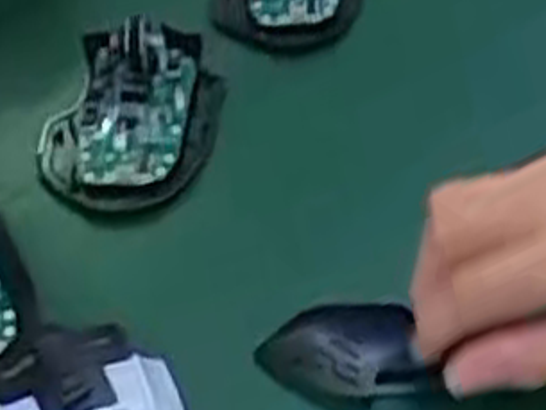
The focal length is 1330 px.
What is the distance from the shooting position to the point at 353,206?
658 mm

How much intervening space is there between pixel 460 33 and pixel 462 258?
26.1cm

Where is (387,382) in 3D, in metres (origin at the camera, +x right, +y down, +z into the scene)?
(0.042, 0.065, 0.487)

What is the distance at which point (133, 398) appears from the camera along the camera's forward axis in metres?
0.457

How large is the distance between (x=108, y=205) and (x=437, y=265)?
0.169m

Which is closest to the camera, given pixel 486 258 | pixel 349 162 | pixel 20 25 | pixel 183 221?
pixel 486 258

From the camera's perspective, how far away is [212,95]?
63.0 cm

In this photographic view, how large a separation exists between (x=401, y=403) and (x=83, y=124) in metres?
0.210

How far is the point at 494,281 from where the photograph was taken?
1.481 feet

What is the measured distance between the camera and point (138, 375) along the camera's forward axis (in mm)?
464

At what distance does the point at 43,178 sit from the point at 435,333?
20.9cm

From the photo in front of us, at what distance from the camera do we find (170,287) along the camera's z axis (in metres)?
0.604

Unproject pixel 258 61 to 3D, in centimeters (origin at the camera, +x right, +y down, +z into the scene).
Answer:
(-0.7, -6.7, 61.9)

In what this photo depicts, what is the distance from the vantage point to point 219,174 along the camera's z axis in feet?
1.967

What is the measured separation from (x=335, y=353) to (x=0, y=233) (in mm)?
167

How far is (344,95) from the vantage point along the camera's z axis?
64.6cm

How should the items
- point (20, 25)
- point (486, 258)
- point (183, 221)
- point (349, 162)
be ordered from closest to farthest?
point (486, 258) < point (183, 221) < point (349, 162) < point (20, 25)

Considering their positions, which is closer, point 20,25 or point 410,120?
point 410,120

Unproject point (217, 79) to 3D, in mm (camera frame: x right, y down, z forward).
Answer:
(-26, -59, 627)

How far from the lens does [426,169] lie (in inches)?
26.70

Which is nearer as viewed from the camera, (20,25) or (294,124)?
(294,124)

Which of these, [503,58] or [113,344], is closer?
[113,344]

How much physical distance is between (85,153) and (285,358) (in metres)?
0.157
